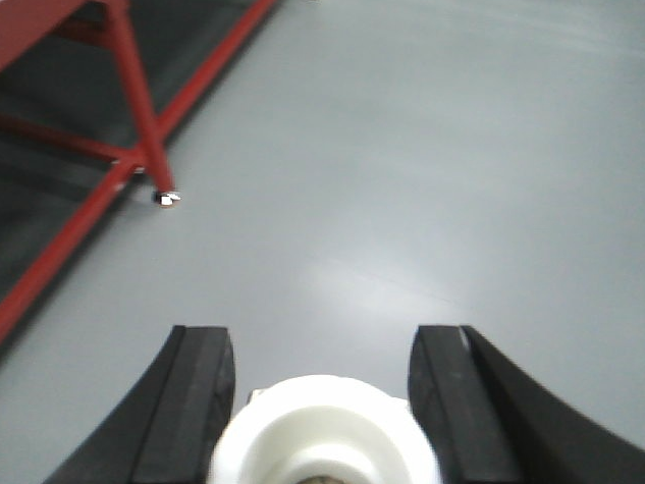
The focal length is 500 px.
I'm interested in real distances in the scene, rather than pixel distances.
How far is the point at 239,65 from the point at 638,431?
1.779 meters

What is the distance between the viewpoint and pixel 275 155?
5.554 feet

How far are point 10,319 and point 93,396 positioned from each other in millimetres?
271

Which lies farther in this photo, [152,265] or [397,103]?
[397,103]

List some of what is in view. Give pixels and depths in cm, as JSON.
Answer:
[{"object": "round white cap", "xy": [327, 430], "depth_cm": 10.7}]

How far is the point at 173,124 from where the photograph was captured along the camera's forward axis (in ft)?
5.427

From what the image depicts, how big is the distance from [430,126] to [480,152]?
202mm

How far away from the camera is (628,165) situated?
1.701 m

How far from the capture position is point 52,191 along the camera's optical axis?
1.545 meters

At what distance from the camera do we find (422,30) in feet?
7.298

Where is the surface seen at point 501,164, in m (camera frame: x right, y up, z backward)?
(0.598, 0.259, -1.683)

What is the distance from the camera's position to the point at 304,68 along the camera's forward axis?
2.017 m

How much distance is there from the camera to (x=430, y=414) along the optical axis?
10.8cm

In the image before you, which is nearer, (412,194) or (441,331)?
(441,331)

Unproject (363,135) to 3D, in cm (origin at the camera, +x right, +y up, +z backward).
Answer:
(14.3, 37.8, -176.5)

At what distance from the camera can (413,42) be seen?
7.090ft

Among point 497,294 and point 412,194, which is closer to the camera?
point 497,294

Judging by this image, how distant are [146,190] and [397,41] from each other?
1.271 meters
